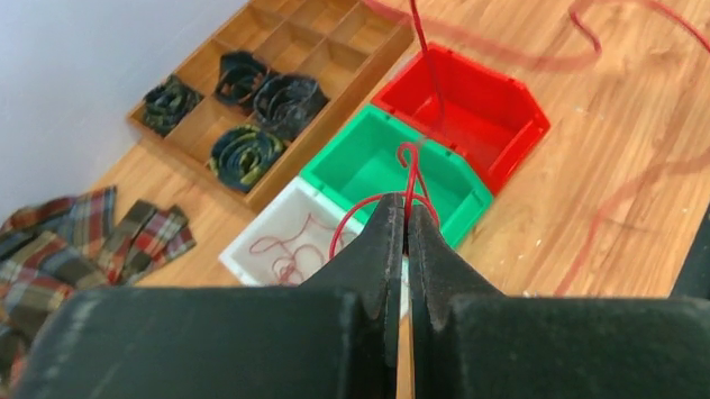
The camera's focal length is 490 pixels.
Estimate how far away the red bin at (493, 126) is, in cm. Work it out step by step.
Physical size ≈ 18.3 cm
Opposite edges: (408, 64), (528, 153)
Size in pixels = √((528 − 408)² + (153 − 64)²) = 149 px
Depth = focal length × physical size / size in pixels = 490 × 18.3 / 149 = 60.2 cm
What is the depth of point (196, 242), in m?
0.609
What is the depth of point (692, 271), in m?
0.499
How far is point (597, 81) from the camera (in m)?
0.643
